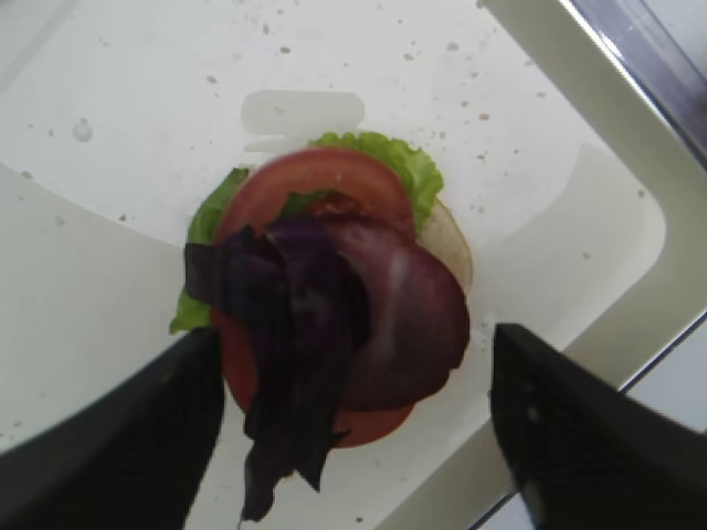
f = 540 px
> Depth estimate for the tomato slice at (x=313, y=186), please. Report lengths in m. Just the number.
0.154
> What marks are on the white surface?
It has small, scattered grey-brown specks.
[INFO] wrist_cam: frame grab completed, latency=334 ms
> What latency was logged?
The logged latency was 334 ms.
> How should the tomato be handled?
Grip it gently by its edges so it doesn't get squashed or torn.
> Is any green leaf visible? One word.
Yes
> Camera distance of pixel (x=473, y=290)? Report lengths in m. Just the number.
0.193
